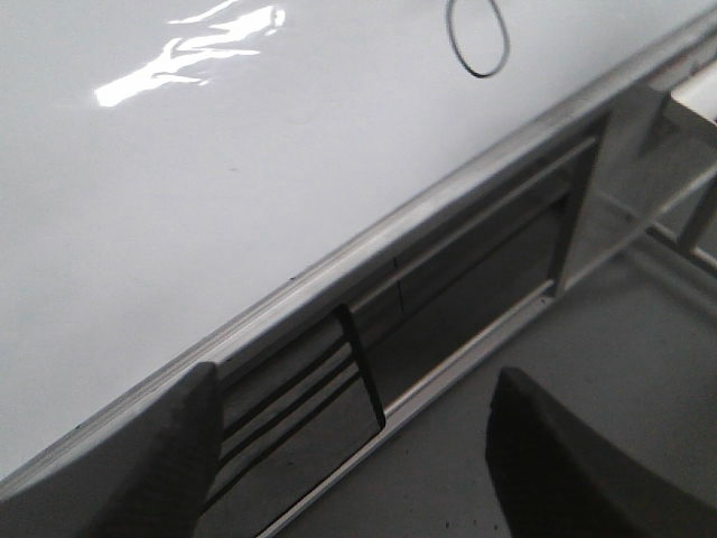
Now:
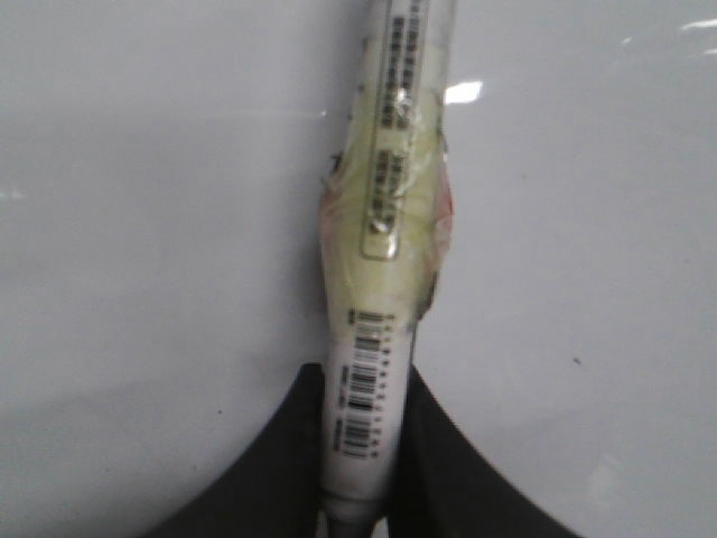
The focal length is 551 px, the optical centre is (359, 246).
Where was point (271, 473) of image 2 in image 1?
on the gripper
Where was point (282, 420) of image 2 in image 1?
on the gripper
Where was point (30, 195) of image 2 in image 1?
out of view
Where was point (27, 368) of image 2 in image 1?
out of view
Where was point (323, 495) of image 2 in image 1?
on the gripper
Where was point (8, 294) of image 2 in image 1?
out of view
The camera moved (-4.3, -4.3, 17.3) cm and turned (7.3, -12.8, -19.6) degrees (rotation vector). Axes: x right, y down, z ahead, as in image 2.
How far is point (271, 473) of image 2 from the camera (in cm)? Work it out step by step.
Same point in image 1: it moves with the camera, so can't triangulate
Estimated depth ~ 7.4 cm
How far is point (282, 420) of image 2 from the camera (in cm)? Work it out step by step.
Same point in image 1: it moves with the camera, so can't triangulate
Estimated depth ~ 8.8 cm
